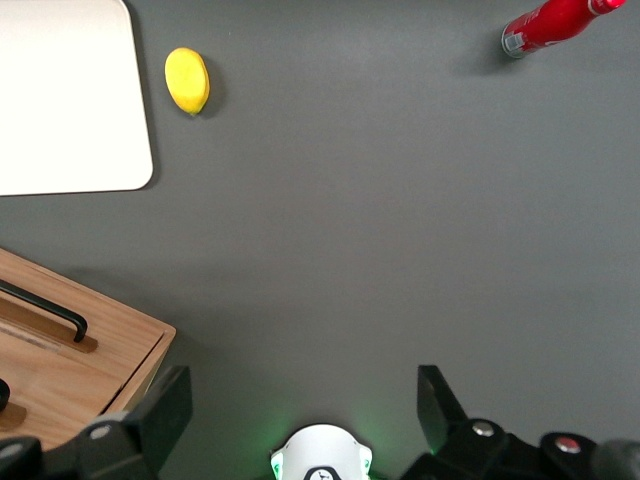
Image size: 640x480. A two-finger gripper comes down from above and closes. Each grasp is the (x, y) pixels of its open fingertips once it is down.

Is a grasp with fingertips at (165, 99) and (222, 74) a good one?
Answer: Yes

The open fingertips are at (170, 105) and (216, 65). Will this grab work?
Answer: Yes

